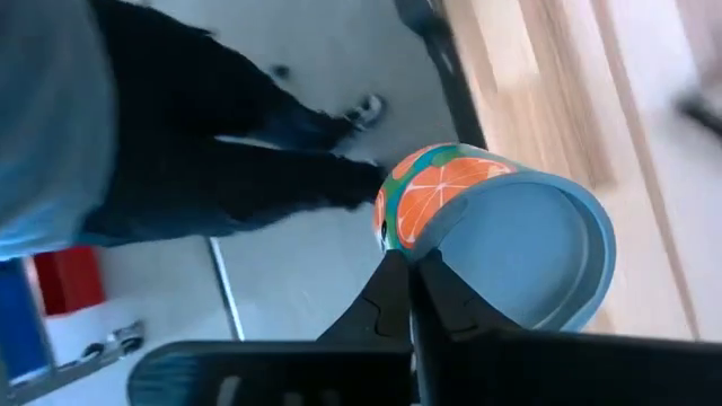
Depth of the orange-patterned can near (496, 238) from the viewer? Give it in millimeters. Just the number.
Answer: 121
Depth of point (492, 106) from the viewer? Give it in millimeters. Just the number.
Answer: 301
Depth of point (679, 117) from the viewer? Give it in millimeters. Just the number.
Answer: 244
